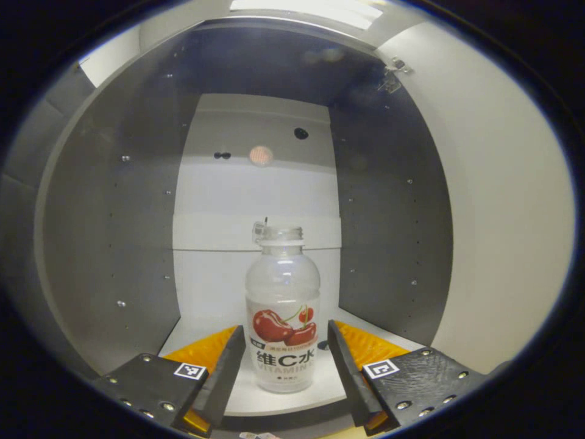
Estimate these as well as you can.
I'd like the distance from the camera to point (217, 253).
34.7 cm
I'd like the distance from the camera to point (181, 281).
31.6 cm
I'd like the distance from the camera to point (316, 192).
43.3 cm
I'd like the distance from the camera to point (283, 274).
12.5 cm
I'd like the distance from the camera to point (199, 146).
35.9 cm
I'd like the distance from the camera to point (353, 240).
38.7 cm
